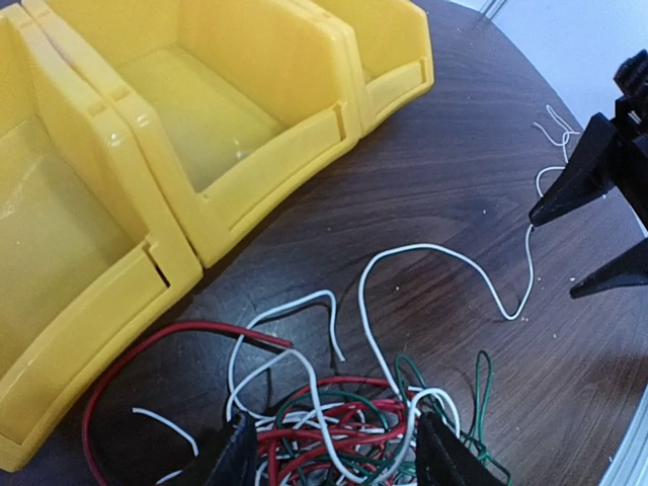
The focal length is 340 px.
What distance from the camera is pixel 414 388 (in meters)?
0.17

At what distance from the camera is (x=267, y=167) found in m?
0.15

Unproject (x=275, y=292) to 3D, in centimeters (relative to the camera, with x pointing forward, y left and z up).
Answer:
(16.9, 2.9, -2.0)

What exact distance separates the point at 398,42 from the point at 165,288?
253 millimetres

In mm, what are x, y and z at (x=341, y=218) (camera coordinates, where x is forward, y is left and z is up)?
(203, -5, 21)

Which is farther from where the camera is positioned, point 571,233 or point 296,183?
point 571,233

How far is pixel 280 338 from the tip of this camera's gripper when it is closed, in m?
0.07

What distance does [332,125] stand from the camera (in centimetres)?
17.5

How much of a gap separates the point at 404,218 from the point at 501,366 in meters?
0.12

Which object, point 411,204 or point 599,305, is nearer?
point 411,204

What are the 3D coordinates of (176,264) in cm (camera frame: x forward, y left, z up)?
(11.9, 5.8, -0.4)

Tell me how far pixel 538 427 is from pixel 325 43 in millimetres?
280

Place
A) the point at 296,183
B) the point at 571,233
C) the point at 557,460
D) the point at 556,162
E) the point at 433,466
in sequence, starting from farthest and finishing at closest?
the point at 556,162 → the point at 571,233 → the point at 557,460 → the point at 296,183 → the point at 433,466

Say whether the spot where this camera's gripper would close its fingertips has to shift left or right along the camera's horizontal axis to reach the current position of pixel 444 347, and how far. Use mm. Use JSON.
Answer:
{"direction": "right", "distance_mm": 66}

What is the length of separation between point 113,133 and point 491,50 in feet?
1.91

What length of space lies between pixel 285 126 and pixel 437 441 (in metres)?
0.20

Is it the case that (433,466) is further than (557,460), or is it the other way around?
(557,460)

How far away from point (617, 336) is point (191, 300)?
0.40 metres

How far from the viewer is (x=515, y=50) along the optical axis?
527 millimetres

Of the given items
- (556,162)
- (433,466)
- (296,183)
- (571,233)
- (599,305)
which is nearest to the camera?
(433,466)

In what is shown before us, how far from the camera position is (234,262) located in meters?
0.17

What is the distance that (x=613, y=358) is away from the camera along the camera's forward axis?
256 mm

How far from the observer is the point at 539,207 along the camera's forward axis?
0.18m

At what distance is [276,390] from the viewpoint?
0.15m

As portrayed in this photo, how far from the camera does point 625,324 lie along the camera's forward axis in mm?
289

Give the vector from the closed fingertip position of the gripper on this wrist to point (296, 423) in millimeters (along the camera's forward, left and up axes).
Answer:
(47, 18, -24)

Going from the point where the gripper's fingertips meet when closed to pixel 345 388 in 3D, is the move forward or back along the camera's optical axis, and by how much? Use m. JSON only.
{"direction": "forward", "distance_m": 0.067}
